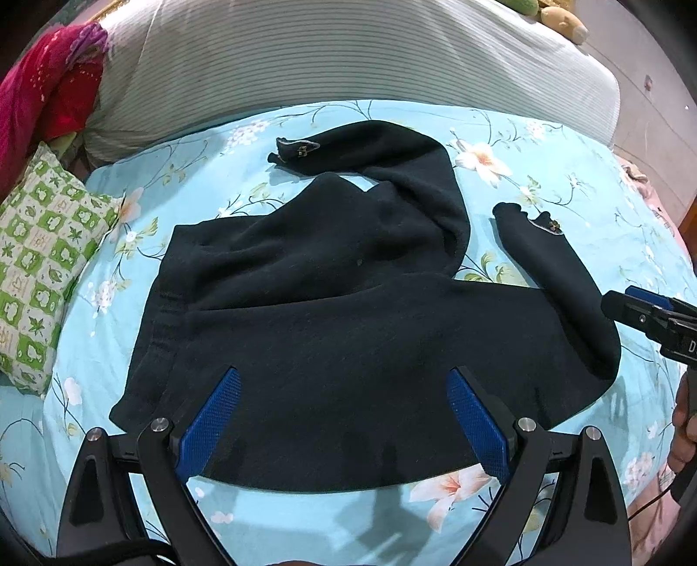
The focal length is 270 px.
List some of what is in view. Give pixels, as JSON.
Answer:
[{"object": "green-and-white checked pillow", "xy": [39, 270]}, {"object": "striped grey bolster", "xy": [348, 57]}, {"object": "red cloth", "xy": [39, 91]}]

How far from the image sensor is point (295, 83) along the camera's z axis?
357mm

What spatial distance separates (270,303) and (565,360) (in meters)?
0.290

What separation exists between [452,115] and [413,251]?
35.6 centimetres

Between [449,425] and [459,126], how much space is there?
1.553 feet

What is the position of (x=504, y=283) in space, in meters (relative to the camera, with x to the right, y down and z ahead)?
(0.167, -0.009, 0.246)

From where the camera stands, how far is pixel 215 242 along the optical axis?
261 millimetres

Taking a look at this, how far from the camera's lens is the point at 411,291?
8.86 inches

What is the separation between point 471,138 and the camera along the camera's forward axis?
1.237 feet

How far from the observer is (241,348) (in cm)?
21.0

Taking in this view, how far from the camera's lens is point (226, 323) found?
218 millimetres

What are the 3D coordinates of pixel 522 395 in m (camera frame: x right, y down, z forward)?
(0.153, 0.089, 0.181)

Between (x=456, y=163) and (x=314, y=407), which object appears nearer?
(x=314, y=407)

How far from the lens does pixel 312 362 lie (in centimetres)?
20.4

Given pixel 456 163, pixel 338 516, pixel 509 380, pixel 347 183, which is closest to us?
pixel 338 516

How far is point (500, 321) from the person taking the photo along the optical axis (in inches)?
8.43

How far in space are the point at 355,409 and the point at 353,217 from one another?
0.166m

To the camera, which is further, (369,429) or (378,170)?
(378,170)
